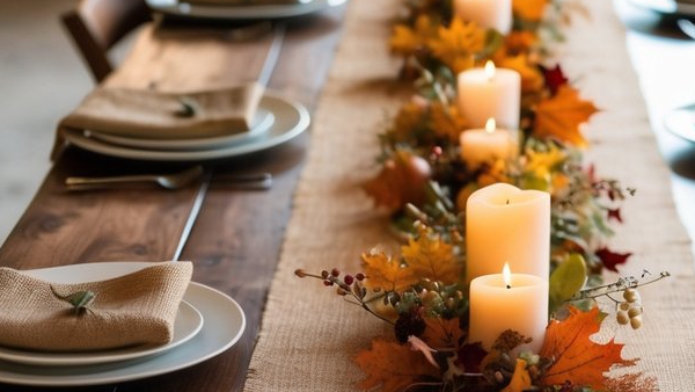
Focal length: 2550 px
A gripper closing on the white pillar candle near (506, 231) needs an opening of about 0.08m.
Measured from the camera, the place setting near (182, 122) is 2.98m away.
In this photo, of the white pillar candle near (506, 231) and the stacked plate near (204, 149), the more distant one is the stacked plate.
The longest side of the stacked plate near (204, 149) is approximately 0.28m.
